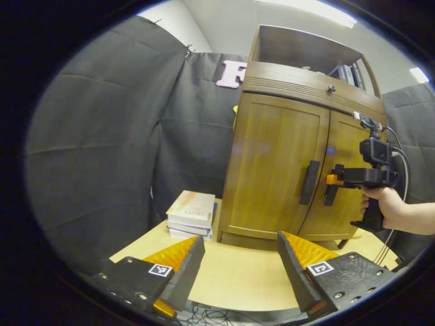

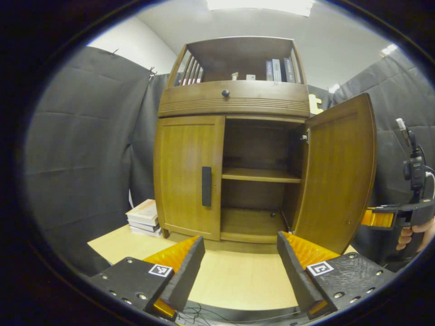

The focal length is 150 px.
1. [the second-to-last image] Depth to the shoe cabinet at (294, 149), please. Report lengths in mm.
Its depth is about 368 millimeters.
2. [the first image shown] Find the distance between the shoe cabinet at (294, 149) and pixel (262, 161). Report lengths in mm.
I'd say 100 millimeters.
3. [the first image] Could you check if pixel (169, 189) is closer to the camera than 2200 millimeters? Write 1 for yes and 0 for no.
1
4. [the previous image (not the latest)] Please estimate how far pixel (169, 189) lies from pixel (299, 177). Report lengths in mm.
Just about 874 millimeters.
